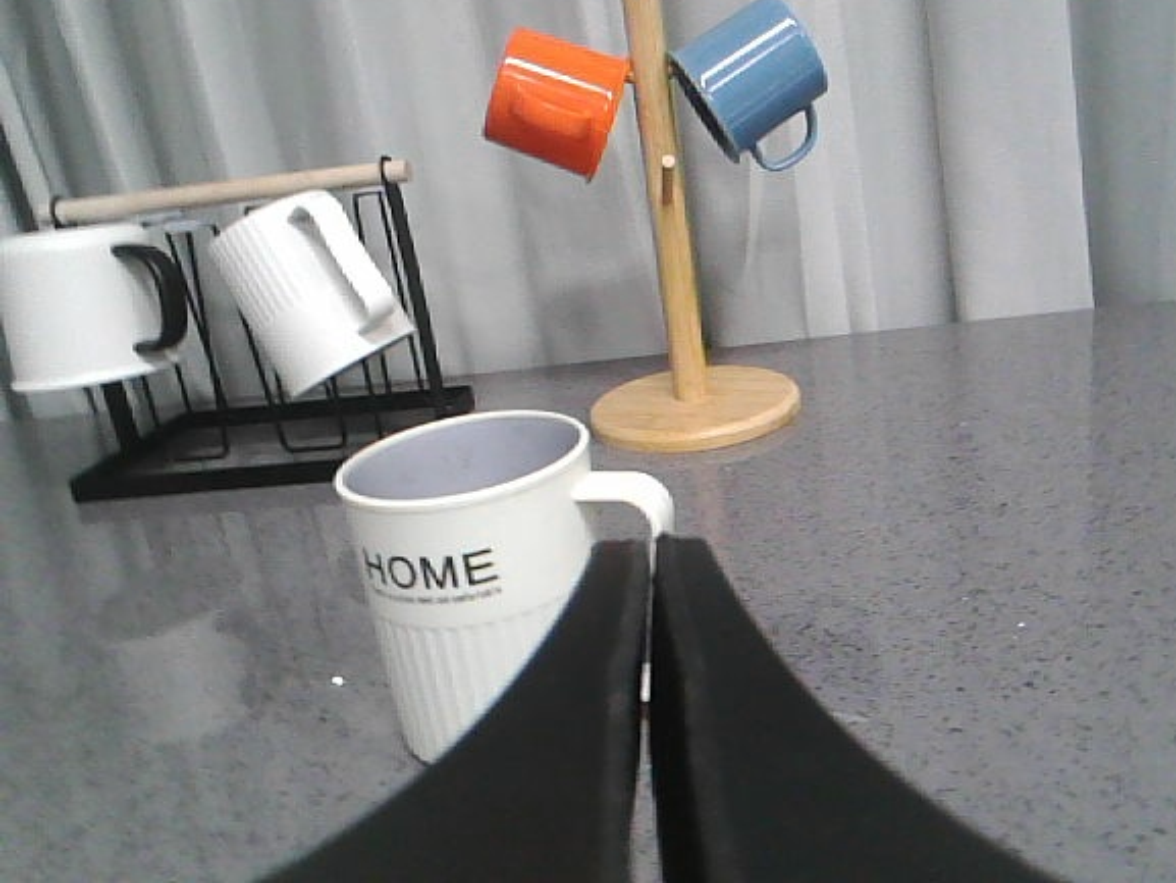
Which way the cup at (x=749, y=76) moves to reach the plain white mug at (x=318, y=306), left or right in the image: left.
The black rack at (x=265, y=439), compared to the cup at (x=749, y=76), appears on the left side in the image.
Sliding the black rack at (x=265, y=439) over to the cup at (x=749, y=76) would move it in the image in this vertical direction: up.
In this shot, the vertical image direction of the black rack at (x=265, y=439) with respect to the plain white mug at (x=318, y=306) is down.
